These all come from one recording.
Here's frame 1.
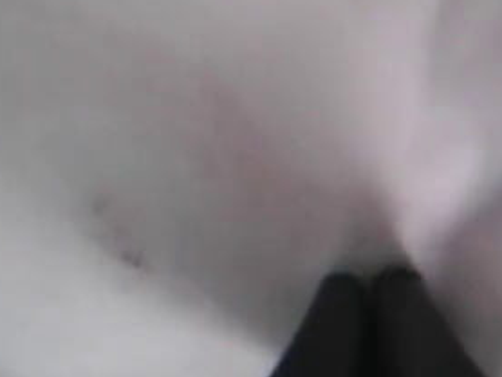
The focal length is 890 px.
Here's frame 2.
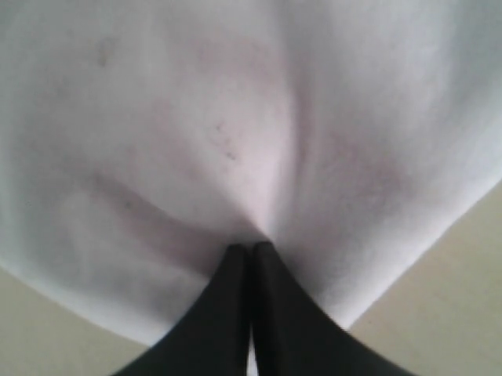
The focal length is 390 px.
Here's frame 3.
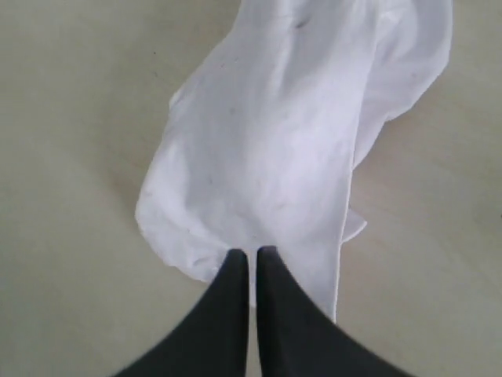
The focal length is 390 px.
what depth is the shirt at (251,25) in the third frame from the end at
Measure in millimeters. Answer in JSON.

{"answer_mm": 115}

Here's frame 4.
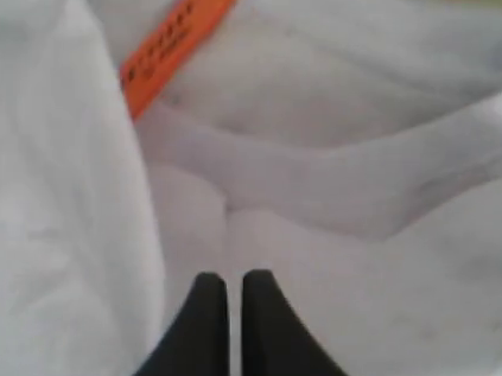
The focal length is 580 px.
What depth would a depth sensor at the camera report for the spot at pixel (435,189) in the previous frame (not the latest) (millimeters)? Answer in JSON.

{"answer_mm": 256}

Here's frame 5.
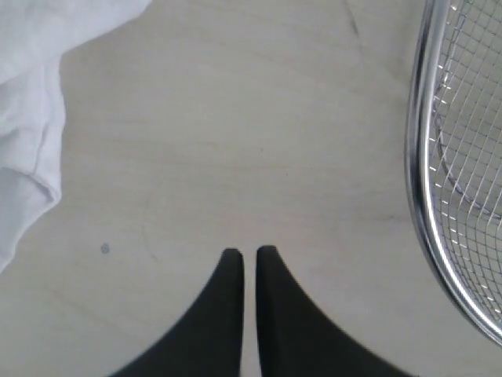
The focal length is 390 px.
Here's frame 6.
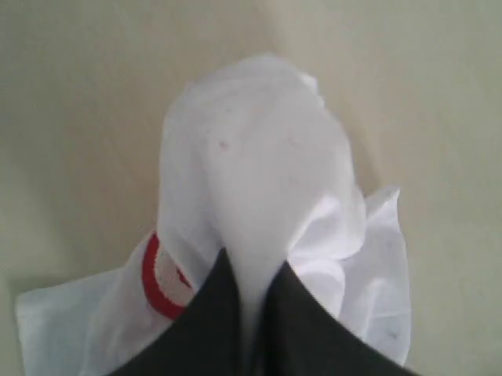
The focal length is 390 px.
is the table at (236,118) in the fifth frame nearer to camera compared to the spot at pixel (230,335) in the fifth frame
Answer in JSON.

{"answer": false}

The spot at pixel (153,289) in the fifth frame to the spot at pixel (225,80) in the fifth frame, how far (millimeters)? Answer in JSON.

{"answer_mm": 109}

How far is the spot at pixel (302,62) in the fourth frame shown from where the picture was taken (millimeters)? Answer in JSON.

{"answer_mm": 187}

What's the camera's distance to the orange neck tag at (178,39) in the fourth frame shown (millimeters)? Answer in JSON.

{"answer_mm": 188}

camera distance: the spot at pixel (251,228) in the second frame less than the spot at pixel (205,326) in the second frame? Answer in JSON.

{"answer": false}

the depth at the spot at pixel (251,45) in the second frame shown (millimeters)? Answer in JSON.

{"answer_mm": 106}

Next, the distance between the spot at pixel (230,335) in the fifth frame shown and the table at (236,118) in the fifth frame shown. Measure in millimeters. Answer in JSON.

{"answer_mm": 127}

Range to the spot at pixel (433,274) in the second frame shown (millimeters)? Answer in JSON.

{"answer_mm": 125}

